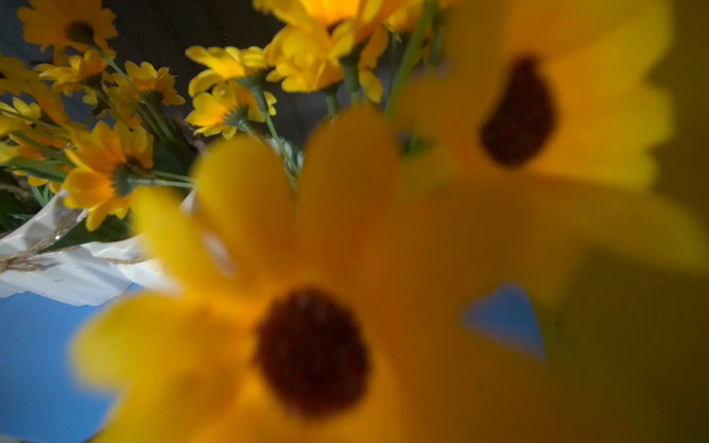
Distance of the white ribbed pot at x=76, y=264 from the lens in mm? Just the number.
173
Is the white ribbed pot at x=76, y=264 left or right of the robot hand?
left
